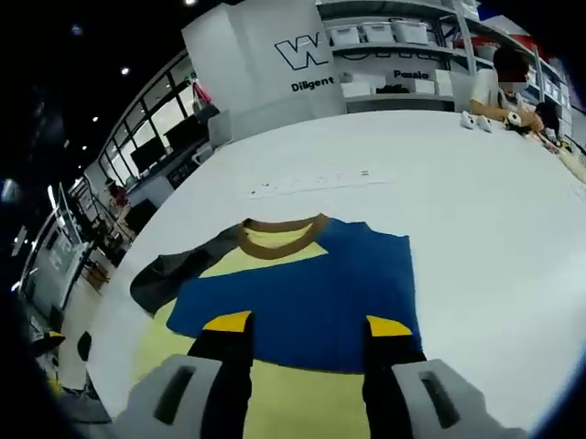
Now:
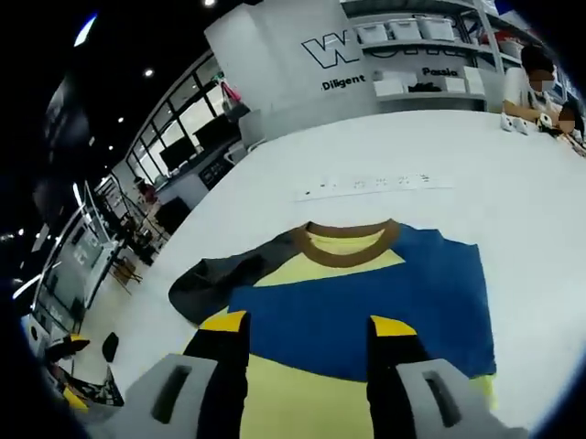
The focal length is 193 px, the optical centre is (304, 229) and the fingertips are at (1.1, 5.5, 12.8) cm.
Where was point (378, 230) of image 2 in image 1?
[307, 225]
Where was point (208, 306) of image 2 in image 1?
[163, 298]
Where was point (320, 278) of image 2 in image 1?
[253, 269]
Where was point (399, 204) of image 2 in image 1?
[336, 200]
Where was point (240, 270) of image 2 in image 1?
[188, 263]
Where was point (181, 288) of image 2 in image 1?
[141, 283]
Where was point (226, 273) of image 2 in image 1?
[176, 267]
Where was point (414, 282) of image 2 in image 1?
[336, 271]
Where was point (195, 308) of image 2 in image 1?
[152, 300]
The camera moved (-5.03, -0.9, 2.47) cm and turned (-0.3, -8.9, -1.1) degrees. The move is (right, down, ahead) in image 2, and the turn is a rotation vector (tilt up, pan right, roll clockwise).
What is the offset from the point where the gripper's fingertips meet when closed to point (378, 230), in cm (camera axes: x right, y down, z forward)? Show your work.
In image 1: (307, 225)
Lens distortion: too large to triangulate
Depth: about 24.2 cm
Right of the camera: about 9.8 cm
Down from the camera: about 0.2 cm
Offset = (right, down, depth) - fingertips = (9.8, 0.2, 24.2) - (1.1, 5.5, 12.8) = (8.7, -5.3, 11.4) cm
Is that point where the fingertips would close? no
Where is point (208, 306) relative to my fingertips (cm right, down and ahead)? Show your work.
In image 1: (163, 298)
Lens distortion: too large to triangulate
Depth: about 23.8 cm
Right of the camera: about -13.9 cm
Down from the camera: about 11.2 cm
Offset = (right, down, depth) - fingertips = (-13.9, 11.2, 23.8) - (1.1, 5.5, 12.8) = (-15.0, 5.7, 11.0) cm
Is that point where the fingertips would close? no
